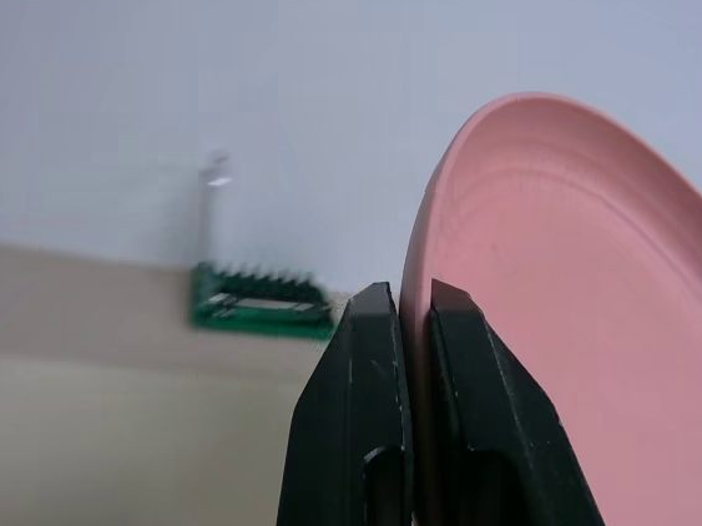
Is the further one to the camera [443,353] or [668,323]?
[668,323]

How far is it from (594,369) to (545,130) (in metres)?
0.083

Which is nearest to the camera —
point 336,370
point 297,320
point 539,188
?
point 336,370

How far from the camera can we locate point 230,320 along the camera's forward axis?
1.612 ft

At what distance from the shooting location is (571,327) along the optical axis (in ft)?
0.529

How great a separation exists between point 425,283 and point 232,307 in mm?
441

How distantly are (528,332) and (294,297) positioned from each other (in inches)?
16.18

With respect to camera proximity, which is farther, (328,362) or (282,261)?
(282,261)

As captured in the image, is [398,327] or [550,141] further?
[550,141]

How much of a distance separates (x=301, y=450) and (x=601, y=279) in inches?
6.12

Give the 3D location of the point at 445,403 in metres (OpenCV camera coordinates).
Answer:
(0.013, 0.019, 0.066)

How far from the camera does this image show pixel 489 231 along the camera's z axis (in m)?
0.153

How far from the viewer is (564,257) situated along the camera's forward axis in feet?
0.566

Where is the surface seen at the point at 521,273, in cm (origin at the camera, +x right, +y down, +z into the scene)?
(5.5, 0.3, 15.7)

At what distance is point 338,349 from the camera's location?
7.3cm

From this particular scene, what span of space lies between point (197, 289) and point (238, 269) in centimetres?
7.6

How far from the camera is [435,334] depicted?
0.247 feet

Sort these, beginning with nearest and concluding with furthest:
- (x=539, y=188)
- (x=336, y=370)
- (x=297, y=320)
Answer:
(x=336, y=370) → (x=539, y=188) → (x=297, y=320)

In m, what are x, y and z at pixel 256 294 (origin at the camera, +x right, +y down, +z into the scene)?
(-0.101, 0.034, 0.527)

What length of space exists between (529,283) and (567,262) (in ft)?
0.085

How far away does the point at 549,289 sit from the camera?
0.531ft

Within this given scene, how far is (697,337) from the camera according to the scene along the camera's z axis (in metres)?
0.197

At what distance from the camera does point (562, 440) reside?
62mm
